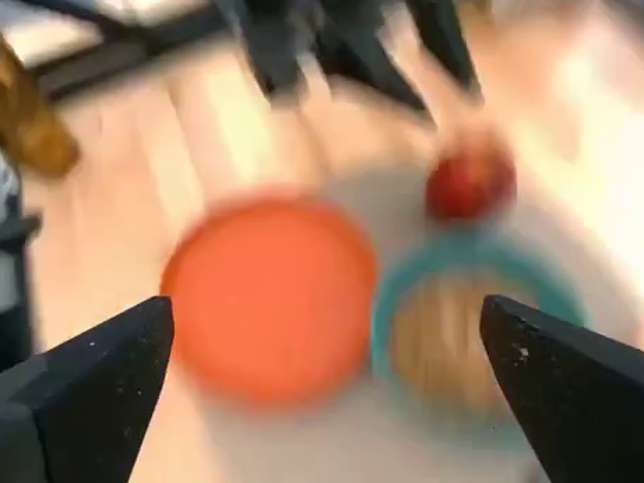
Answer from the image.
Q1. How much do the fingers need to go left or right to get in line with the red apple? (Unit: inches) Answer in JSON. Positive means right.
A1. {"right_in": 5.3}

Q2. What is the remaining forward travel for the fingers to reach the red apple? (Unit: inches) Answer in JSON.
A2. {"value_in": 10.1}

